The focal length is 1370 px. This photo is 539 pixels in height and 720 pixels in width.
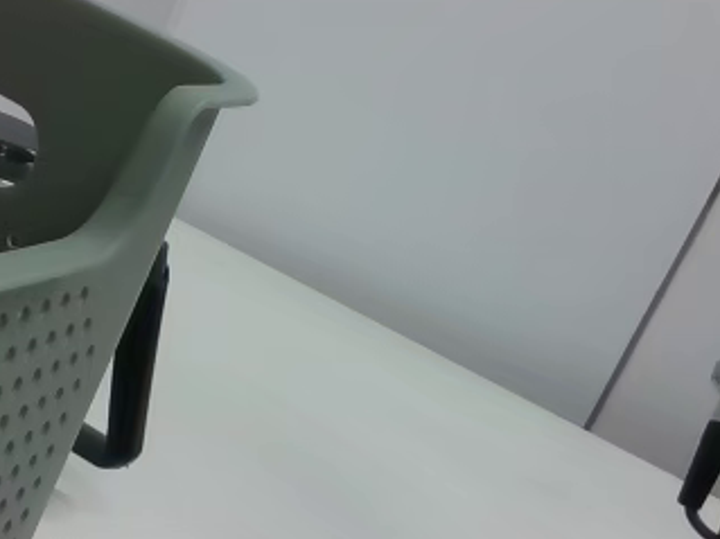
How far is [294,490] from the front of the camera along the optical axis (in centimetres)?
63.3

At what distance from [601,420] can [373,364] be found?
7.78 inches

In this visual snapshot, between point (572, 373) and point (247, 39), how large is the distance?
13.15 inches

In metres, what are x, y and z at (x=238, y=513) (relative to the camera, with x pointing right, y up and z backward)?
(-0.052, -0.105, -0.583)

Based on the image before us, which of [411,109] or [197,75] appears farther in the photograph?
[411,109]

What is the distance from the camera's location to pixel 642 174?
95.3cm

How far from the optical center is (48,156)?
40.4 centimetres

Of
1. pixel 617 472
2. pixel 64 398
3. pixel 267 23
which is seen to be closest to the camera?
pixel 64 398

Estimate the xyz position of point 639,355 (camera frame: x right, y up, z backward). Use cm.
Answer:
(19.1, -6.0, -97.2)

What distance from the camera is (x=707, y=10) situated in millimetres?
927

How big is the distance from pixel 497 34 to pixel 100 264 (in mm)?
700

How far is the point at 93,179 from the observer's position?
0.400 meters

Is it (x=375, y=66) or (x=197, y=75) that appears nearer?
(x=197, y=75)

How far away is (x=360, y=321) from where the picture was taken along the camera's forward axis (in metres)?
0.959

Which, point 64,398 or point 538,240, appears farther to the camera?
point 538,240

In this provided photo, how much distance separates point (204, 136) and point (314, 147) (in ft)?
2.195

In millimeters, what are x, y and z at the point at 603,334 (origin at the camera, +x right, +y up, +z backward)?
(167, -46, -977)

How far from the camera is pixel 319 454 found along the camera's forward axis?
0.689 meters

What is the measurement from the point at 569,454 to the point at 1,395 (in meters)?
0.613

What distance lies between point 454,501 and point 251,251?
0.376 metres

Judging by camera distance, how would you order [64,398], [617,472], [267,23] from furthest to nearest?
[267,23], [617,472], [64,398]

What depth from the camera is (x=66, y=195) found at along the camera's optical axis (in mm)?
403

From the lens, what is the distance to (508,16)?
0.959 m
